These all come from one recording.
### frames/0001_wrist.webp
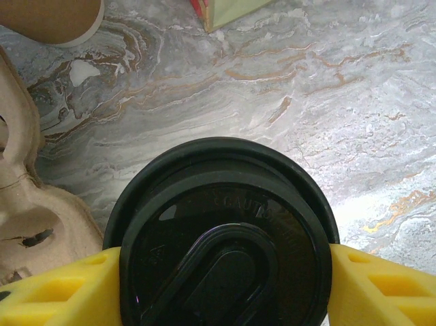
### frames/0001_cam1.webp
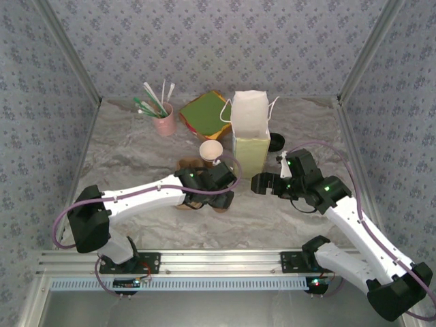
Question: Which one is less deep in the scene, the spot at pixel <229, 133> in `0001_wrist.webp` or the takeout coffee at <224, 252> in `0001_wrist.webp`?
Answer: That would be the takeout coffee at <224, 252> in `0001_wrist.webp`.

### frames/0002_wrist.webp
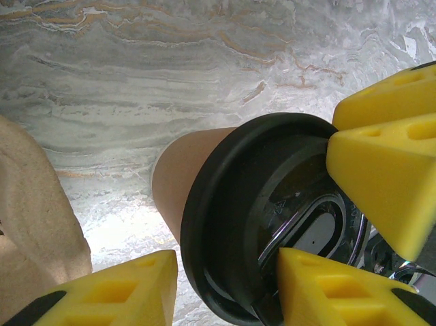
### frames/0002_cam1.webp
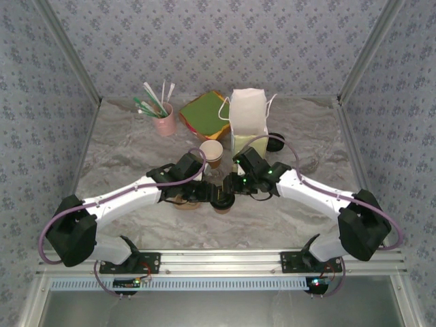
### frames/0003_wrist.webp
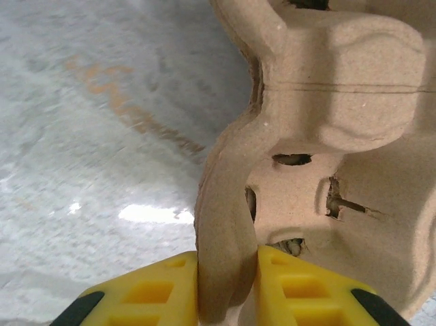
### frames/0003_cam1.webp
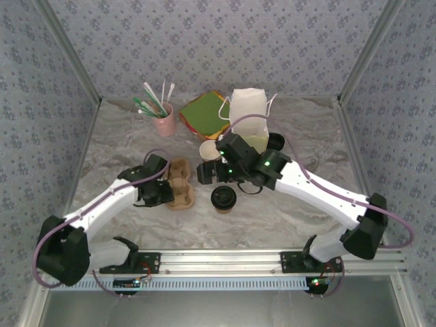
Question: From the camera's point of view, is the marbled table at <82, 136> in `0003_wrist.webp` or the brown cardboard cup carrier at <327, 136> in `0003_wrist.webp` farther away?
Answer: The marbled table is further away.

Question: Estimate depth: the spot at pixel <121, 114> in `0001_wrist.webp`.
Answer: 196 millimetres from the camera.

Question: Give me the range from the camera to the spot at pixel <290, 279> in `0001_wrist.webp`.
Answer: Looks like 87 millimetres.

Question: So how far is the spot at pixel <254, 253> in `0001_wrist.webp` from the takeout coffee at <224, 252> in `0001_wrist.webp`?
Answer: Around 9 millimetres.

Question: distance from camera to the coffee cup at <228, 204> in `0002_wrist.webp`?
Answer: About 85 millimetres from the camera.

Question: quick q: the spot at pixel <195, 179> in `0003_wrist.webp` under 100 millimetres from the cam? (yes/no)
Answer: No.

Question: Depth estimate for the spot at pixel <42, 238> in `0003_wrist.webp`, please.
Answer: Maybe 131 millimetres.

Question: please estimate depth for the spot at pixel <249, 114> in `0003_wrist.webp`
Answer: Its depth is about 76 millimetres.

